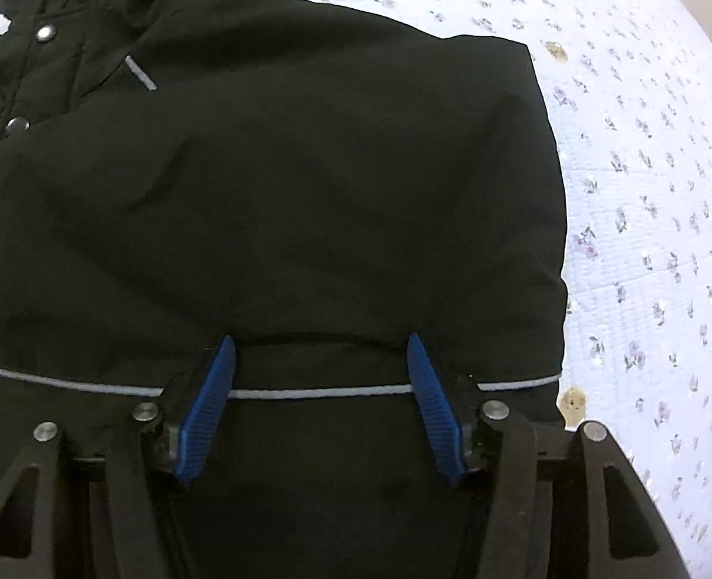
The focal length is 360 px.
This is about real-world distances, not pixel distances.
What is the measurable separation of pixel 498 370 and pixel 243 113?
14.2 centimetres

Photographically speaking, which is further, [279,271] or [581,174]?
[581,174]

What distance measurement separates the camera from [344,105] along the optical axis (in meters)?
0.135

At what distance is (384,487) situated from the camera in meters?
0.113

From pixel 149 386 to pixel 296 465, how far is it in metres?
0.060

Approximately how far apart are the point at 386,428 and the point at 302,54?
16.9 centimetres

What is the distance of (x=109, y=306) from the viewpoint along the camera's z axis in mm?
115

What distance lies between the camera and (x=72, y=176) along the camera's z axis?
11.5 cm

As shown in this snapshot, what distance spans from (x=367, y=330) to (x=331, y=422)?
3.5 centimetres

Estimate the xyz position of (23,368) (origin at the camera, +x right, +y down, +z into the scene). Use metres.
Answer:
(-0.143, 0.040, 0.104)

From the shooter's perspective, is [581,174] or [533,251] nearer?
[533,251]

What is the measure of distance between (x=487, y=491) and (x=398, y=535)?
0.218ft

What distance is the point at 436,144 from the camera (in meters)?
0.137

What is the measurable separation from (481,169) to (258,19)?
0.432ft

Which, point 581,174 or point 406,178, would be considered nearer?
point 406,178

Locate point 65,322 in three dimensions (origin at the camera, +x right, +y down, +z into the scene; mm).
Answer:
(-115, 17, 109)

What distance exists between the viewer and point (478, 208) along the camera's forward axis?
13.6 centimetres

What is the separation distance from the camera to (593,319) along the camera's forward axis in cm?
15.6

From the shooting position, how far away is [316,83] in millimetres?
137

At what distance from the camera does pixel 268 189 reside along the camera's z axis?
0.417ft

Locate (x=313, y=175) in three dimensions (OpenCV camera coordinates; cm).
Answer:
(-1.6, -4.2, 12.9)
